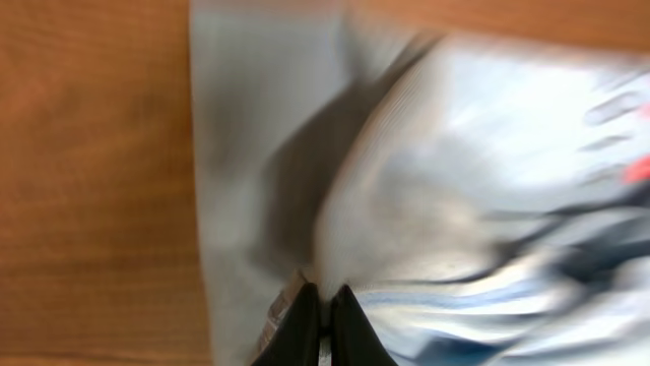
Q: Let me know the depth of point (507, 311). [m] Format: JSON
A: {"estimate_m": 0.172}
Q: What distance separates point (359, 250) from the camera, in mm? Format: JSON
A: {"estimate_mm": 157}
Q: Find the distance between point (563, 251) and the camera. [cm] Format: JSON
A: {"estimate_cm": 16.9}
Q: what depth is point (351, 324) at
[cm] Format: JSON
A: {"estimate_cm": 6.8}
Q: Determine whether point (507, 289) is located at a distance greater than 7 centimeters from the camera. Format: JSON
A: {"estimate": true}
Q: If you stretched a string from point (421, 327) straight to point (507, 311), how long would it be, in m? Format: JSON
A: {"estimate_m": 0.046}
